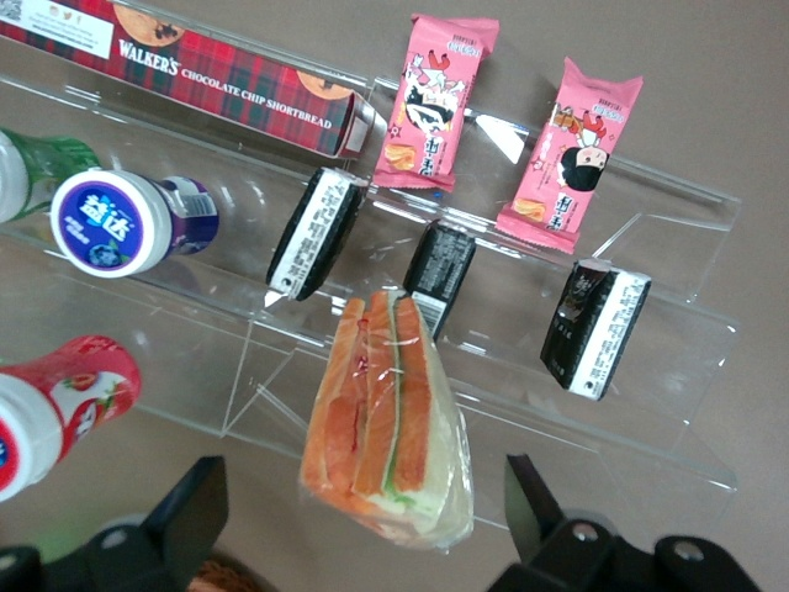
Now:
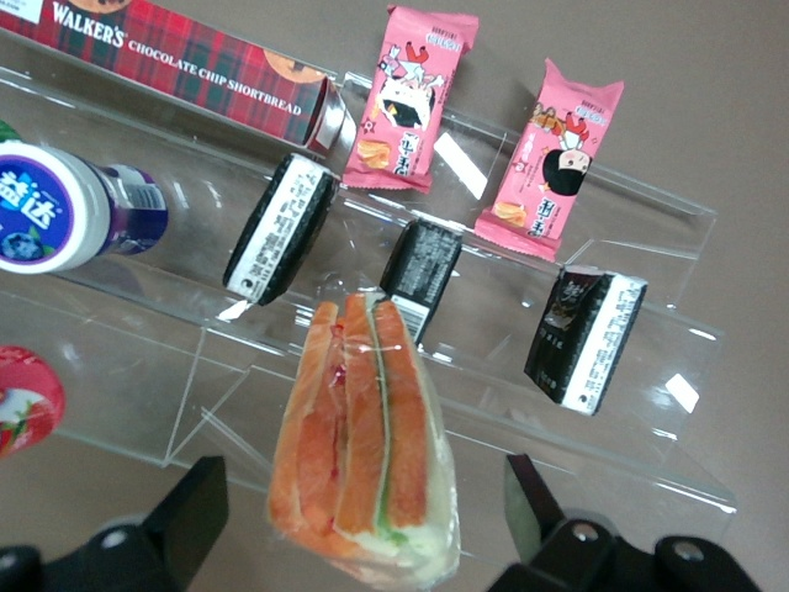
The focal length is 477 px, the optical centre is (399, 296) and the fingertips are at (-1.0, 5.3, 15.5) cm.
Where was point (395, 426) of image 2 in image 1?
[404, 409]
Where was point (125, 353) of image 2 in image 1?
[186, 339]
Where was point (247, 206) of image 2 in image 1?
[286, 211]
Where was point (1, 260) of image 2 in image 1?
[89, 267]
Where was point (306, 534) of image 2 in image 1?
[332, 494]
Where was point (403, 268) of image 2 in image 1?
[422, 267]
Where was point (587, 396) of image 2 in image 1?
[593, 383]
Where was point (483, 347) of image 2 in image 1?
[506, 333]
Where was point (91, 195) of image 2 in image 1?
[156, 211]
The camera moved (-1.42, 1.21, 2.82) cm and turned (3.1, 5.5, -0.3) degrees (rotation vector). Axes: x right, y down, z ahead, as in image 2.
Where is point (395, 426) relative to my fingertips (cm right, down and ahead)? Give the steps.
Same point in image 1: (404, 409)
Lens distortion: small
Without the rotation = (404, 409) rotated by (-3.1, -5.5, 0.3) degrees = (357, 437)
Shift in x = 357 - 395 = -38 px
Pixels from centre = 357 - 399 = -42 px
Depth = (focal length · move right - pixels from centre · move ahead) / shift = (477 · (-1.42) - (-42) · 2.82) / (-38) = (-677.34 - (-118.44)) / (-38) = -558.9 / (-38) = 14.7 cm
Right of the camera = (x - centre x) · depth / focal length = (395 - 399) · 14.7 / 477 = -0.1 cm
Down from the camera = (y - centre y) · depth / focal length = (426 - 296) · 14.7 / 477 = 4.0 cm
From the fingertips = (right, down, depth) - fingertips = (-0.1, 4.0, 14.7) - (-1.0, 5.3, 15.5) = (0.9, -1.3, -0.8) cm
If I closed now, would that point be between the fingertips? maybe
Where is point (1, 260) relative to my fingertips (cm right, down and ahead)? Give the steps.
Same point in image 1: (89, 267)
Lens distortion: small
Without the rotation = (89, 267) rotated by (-3.1, -5.5, 0.3) degrees = (20, 290)
Shift in y = 290 - 260 = 30 px
Pixels from centre = 290 - 296 = -6 px
Depth = (focal length · move down - pixels from centre · move ahead) / shift = (477 · 1.21 - (-6) · 2.82) / 30 = (577.17 - (-16.92)) / 30 = 594.09 / 30 = 19.8 cm
Right of the camera ≈ -16.8 cm
Down from the camera ≈ -1.5 cm
From the fingertips = (right, down, depth) - fingertips = (-16.8, -1.5, 19.8) - (-1.0, 5.3, 15.5) = (-15.8, -6.8, 4.3) cm
If I closed now, would that point be between the fingertips? no
